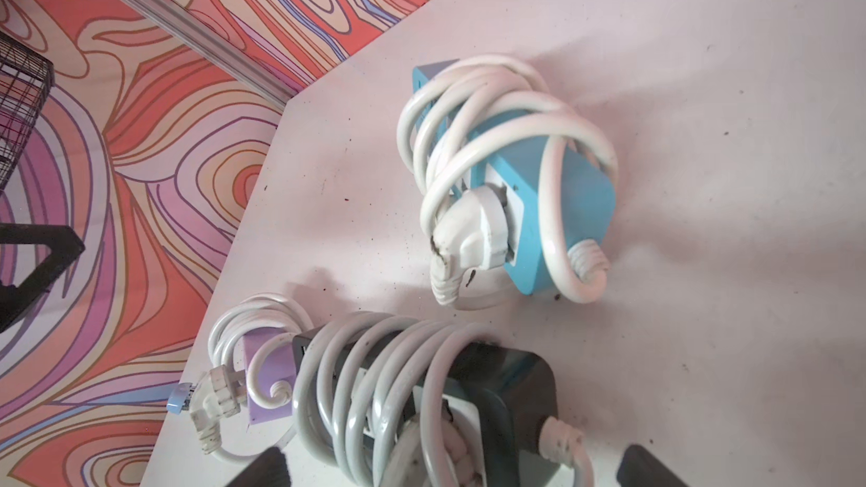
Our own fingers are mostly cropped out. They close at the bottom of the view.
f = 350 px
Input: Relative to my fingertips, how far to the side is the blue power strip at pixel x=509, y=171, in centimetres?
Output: From here, 2.1 cm right.
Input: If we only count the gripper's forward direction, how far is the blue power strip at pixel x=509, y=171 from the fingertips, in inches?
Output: 3.1 in forward.
